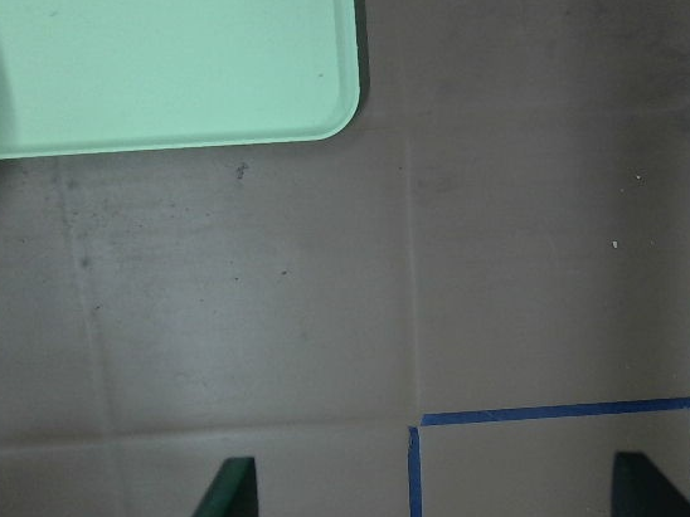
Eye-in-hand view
from the fingertips, is the pale green rectangular tray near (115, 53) under 50 cm away
[A] Yes
[B] No
A
